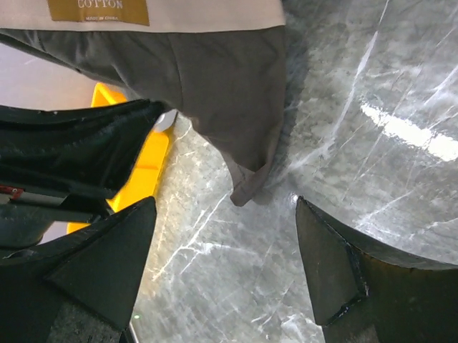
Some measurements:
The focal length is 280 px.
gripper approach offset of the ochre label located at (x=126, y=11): 10.8 centimetres
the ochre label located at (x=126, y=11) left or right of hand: left
